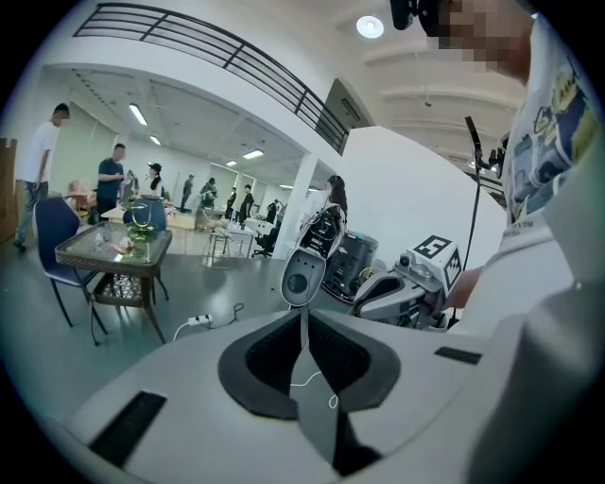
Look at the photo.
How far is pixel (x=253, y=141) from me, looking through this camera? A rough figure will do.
I'd estimate 3.2 m.

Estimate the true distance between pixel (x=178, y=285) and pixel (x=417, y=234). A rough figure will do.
Roughly 3.5 m in a straight line.

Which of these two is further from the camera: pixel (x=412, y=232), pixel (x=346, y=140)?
My answer is pixel (x=346, y=140).

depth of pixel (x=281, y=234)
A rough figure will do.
Approximately 3.0 m.

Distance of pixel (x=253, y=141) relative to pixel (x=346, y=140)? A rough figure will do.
~2.5 m

